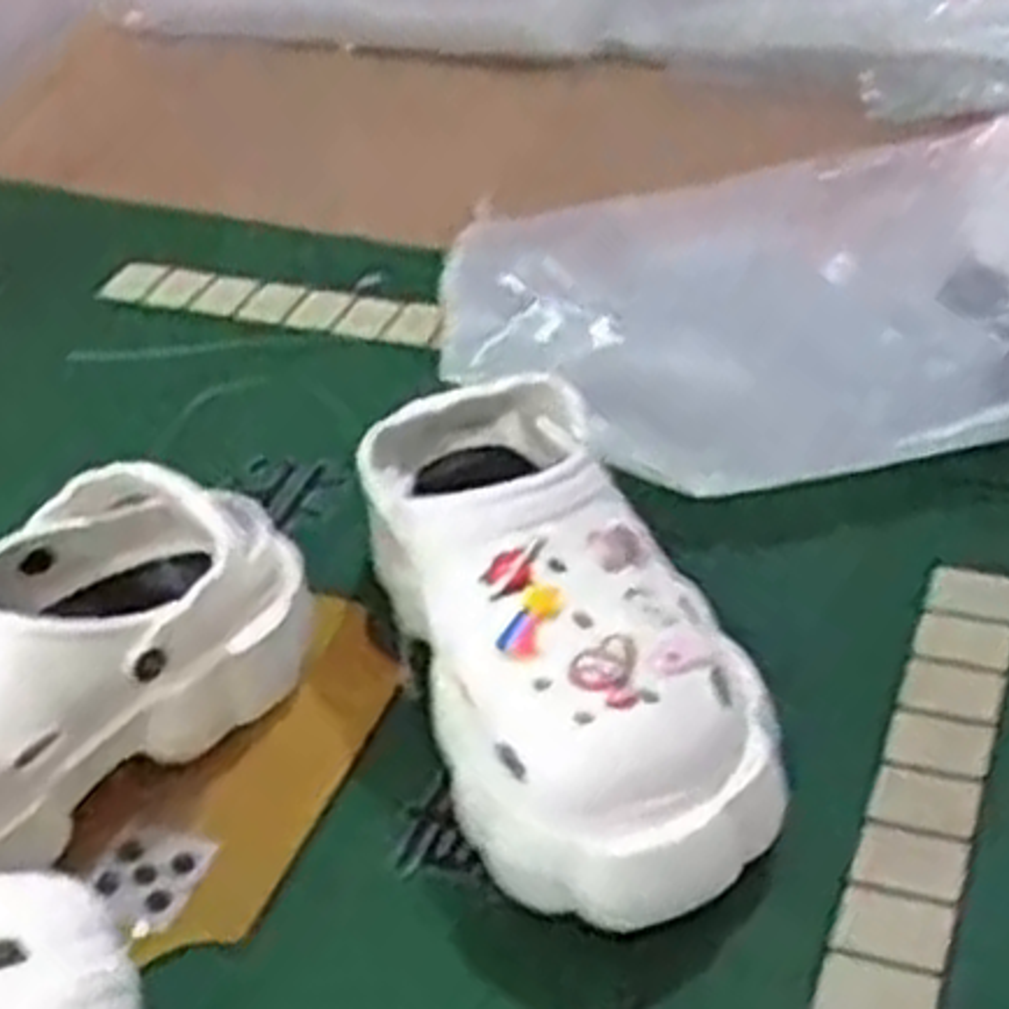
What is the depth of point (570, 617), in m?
0.600
